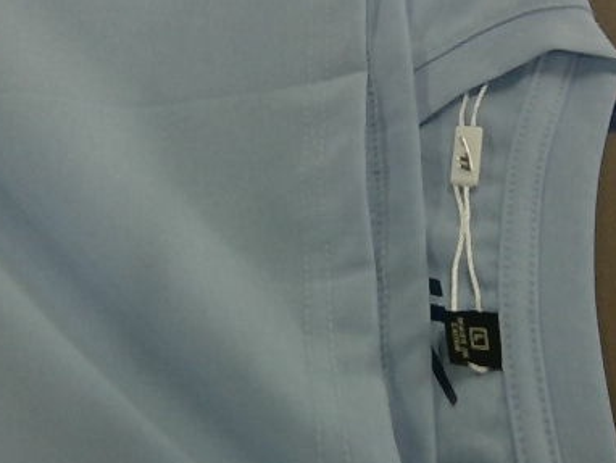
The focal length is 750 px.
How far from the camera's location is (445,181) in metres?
0.212

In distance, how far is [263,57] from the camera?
0.241 m

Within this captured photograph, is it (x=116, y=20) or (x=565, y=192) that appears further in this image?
(x=116, y=20)

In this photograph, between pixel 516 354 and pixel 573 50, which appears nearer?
pixel 516 354

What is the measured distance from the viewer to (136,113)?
0.803 feet

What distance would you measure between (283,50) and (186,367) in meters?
0.103

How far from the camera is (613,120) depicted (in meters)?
0.208

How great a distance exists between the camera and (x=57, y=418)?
0.701 ft

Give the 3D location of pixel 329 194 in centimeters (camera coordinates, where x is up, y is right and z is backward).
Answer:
(1.1, 0.6, -21.8)

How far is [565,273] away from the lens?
195 mm

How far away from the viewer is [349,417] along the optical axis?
19.4 cm

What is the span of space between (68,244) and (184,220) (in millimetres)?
36

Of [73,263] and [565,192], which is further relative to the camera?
[73,263]

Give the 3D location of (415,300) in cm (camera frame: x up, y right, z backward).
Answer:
(-1.9, 2.9, -20.1)

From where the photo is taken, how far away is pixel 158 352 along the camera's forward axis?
0.698ft

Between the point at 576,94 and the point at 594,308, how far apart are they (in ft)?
0.210

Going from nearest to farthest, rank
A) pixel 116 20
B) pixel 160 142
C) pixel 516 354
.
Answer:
pixel 516 354, pixel 160 142, pixel 116 20

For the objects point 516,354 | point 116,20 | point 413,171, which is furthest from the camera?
point 116,20

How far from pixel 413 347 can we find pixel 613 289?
5.5 cm

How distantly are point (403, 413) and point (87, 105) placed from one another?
0.470ft

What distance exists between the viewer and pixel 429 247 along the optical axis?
20.6 cm

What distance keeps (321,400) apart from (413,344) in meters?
0.028

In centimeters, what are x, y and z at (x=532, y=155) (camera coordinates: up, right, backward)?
(2.2, 6.4, -20.8)
